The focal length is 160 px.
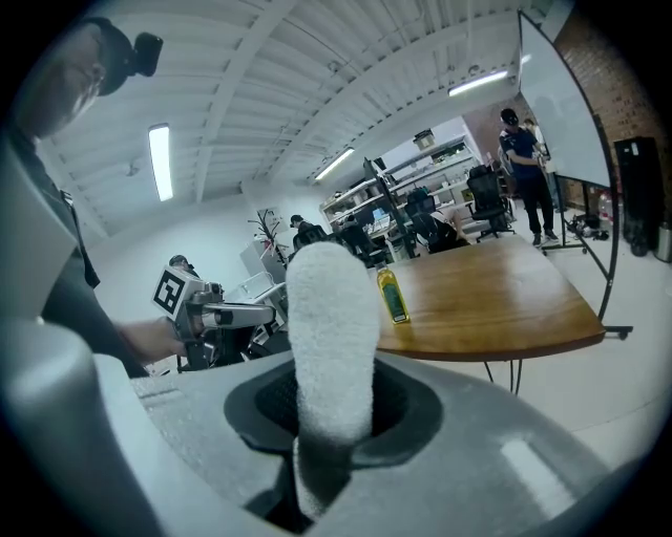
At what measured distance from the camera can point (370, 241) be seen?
8.888ft

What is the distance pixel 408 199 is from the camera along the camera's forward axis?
2.387 metres

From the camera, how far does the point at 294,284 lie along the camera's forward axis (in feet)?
0.233

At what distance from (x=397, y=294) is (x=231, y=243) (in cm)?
299.9

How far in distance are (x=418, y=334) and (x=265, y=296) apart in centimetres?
180.2

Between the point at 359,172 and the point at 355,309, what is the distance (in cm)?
497.4

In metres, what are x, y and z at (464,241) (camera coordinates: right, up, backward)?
(1.182, 0.265, -1.245)

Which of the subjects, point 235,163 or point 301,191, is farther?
point 301,191

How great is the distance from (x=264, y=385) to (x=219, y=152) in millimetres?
2933

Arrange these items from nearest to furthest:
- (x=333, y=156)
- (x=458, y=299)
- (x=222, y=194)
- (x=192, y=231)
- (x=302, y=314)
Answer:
(x=302, y=314)
(x=458, y=299)
(x=192, y=231)
(x=222, y=194)
(x=333, y=156)

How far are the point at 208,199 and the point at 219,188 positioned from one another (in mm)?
351

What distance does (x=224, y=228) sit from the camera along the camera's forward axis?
2.462m

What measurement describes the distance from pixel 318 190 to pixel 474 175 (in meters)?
3.652

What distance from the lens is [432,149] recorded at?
7.533 ft

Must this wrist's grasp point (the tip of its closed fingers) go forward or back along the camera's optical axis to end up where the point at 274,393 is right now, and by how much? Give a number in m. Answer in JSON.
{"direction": "back", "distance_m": 0.039}

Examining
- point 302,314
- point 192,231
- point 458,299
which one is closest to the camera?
point 302,314

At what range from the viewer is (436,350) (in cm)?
26.8

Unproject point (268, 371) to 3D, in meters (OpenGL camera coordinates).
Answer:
(-0.036, -0.053, -0.070)

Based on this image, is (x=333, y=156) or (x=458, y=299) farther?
(x=333, y=156)

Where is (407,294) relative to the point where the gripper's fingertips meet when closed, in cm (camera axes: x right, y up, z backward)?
(24.5, -2.9, -40.6)

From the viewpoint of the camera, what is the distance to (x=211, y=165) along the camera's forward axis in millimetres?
1816

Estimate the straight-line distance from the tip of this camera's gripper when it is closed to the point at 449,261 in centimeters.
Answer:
66.2

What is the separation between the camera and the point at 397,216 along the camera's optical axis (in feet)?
6.642

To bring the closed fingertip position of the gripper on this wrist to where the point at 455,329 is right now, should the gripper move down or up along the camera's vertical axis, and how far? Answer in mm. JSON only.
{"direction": "down", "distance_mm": 76}

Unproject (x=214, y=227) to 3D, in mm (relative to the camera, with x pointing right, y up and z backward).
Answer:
(-2177, 761, -2350)

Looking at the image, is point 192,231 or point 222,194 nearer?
point 192,231

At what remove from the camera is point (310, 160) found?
10.621ft
